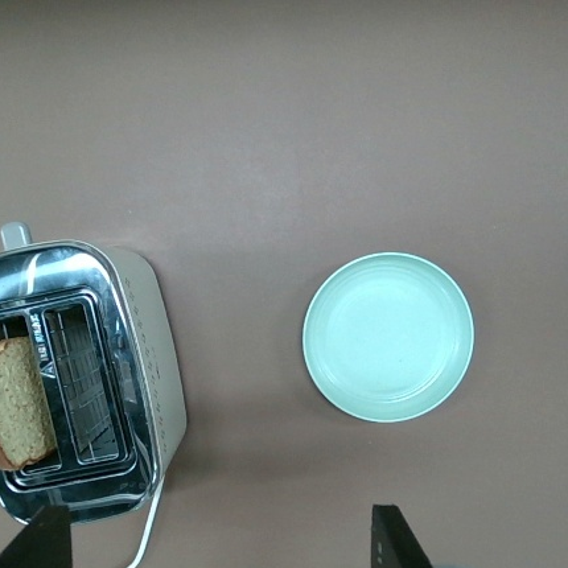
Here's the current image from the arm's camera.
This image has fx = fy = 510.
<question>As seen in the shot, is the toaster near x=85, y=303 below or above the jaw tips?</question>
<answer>above</answer>
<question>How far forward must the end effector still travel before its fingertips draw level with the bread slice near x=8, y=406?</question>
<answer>25.1 cm</answer>
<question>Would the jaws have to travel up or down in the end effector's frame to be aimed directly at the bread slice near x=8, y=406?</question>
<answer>down</answer>
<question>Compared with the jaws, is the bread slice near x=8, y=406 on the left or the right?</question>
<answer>left</answer>
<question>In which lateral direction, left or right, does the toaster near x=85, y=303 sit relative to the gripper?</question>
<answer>left</answer>
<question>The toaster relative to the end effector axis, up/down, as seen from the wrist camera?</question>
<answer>up by 5.5 cm</answer>
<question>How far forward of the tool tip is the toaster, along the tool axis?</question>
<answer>27.3 cm</answer>
